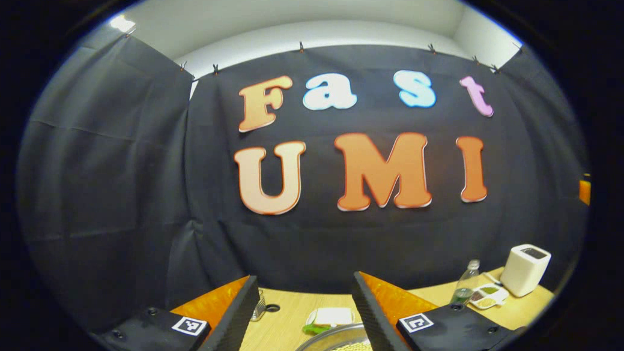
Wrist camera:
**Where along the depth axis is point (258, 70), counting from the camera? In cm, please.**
91.8 centimeters from the camera.

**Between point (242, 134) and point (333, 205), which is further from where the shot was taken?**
The more distant is point (242, 134).

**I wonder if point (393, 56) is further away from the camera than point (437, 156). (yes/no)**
Yes.

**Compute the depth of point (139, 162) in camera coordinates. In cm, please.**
It's roughly 57.4 centimeters from the lens.

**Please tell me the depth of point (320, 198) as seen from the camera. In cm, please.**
Close to 70.8 centimeters.

